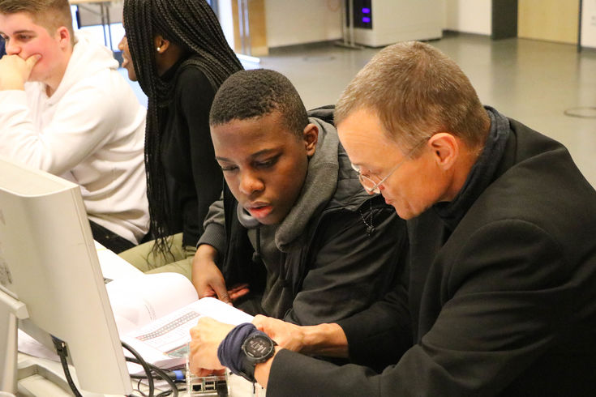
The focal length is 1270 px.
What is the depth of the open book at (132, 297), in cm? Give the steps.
Endpoints: (18, 349), (250, 316)
True size ≈ 37.3 cm
Apparent size = √((250 − 18)² + (349 − 316)²) = 234 px
Depth = focal length × true size / apparent size = 1270 × 37.3 / 234 = 202.4 cm
